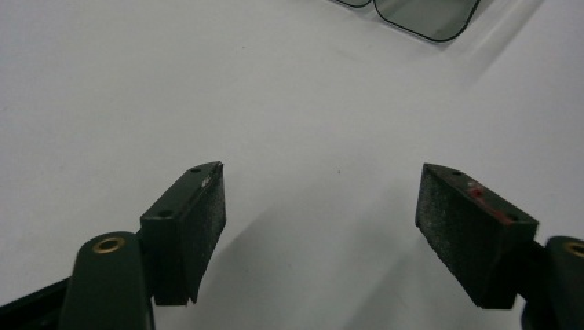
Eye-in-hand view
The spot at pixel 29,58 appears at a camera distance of 19.3 centimeters.
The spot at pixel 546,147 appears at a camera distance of 15.6 centimeters.
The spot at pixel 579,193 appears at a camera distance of 14.2 centimeters.
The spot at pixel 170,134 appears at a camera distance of 16.1 centimeters.
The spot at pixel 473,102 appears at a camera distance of 17.3 centimeters.
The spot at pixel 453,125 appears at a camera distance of 16.4 centimeters.
